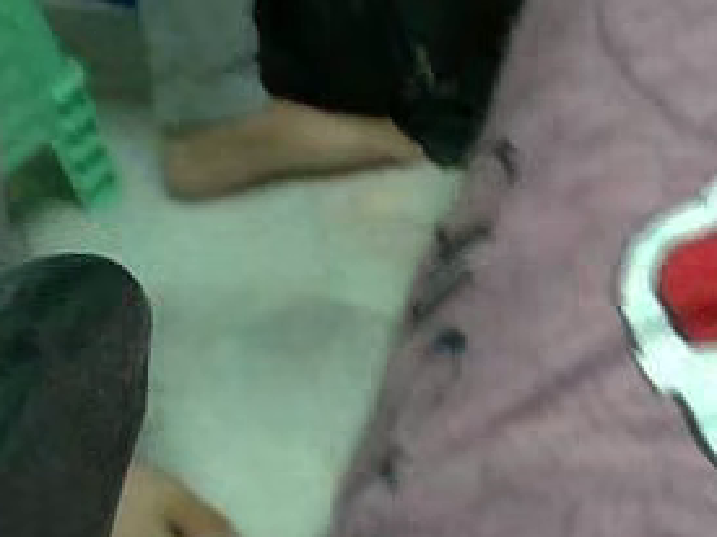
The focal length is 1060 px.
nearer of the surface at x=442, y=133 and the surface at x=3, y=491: The surface at x=3, y=491.
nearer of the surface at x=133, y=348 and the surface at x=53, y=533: The surface at x=53, y=533.
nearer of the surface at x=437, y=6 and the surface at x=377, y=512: The surface at x=377, y=512.
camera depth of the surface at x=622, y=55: 13.6 in.
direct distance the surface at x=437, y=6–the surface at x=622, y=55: 25.2 in.
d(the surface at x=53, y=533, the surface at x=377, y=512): 6.1 in.
